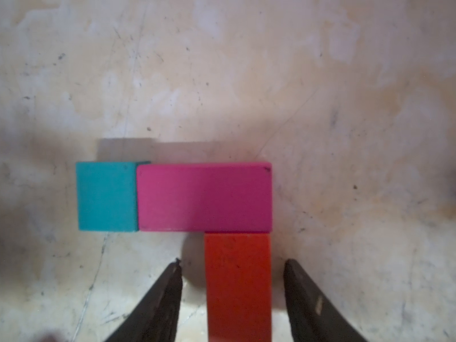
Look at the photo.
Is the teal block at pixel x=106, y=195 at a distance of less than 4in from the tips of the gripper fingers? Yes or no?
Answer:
yes
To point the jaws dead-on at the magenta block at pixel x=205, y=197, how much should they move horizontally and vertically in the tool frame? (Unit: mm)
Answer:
The gripper should go 11mm to the left and 40mm up.
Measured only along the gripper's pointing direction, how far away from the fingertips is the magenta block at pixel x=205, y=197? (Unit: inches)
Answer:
About 0.3in.
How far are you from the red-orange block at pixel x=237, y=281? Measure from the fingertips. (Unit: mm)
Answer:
About 11mm straight-line.
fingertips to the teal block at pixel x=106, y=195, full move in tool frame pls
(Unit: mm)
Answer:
Measured from the fingertips in the gripper's frame, the teal block at pixel x=106, y=195 lies 56mm to the left, 39mm up and 10mm forward.
